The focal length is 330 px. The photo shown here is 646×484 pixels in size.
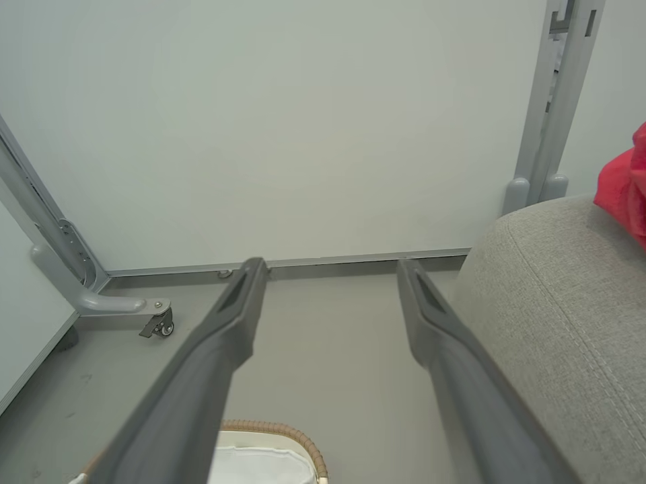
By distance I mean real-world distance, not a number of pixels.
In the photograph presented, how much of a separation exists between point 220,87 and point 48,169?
16.65 inches

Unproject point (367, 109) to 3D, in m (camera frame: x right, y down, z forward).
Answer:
(0.076, -0.224, 0.558)

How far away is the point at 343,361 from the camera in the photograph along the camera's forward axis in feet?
2.009

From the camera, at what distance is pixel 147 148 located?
620mm

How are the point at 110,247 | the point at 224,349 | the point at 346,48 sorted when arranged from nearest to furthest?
the point at 224,349
the point at 346,48
the point at 110,247

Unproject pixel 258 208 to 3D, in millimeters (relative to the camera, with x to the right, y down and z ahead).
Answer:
(-133, -70, 684)

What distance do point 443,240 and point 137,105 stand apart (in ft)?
2.111

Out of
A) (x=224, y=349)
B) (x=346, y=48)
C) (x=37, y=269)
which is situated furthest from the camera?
(x=37, y=269)

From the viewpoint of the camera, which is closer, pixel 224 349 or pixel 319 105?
pixel 224 349

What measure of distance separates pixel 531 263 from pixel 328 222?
431 millimetres

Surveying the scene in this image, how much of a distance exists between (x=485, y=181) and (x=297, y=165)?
0.354 meters

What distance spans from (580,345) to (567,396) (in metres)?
0.038

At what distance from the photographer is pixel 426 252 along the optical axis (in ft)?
2.373

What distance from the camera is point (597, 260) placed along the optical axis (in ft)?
0.889

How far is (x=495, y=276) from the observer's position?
13.32 inches

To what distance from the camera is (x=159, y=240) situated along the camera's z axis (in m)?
0.750

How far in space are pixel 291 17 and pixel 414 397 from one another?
0.627 meters

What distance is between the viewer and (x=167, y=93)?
559 mm

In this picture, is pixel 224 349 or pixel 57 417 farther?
pixel 57 417

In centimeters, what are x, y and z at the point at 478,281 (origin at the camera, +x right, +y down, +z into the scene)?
(17.2, 4.4, 36.5)

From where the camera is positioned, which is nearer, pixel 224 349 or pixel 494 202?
pixel 224 349

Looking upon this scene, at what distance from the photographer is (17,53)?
525mm

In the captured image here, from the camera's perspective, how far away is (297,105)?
0.561 m
